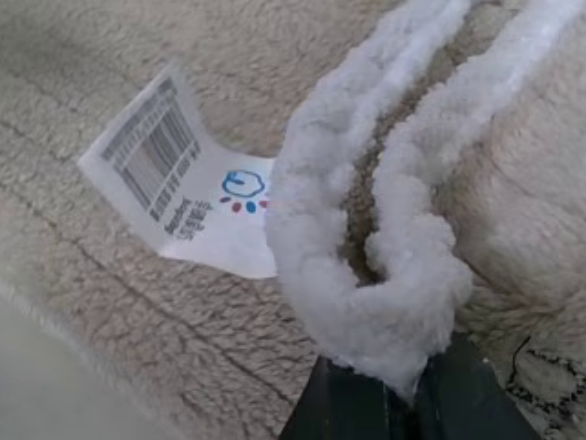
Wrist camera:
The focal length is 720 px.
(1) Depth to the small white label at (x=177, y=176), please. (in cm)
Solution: 11.5 centimeters.
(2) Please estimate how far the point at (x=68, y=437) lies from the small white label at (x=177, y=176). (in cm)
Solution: 4.6 centimeters.
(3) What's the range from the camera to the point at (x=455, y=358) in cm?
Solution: 7.2 centimeters.
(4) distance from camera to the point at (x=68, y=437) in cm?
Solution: 11.5 centimeters.
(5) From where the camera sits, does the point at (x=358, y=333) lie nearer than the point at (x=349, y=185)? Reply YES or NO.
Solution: YES.
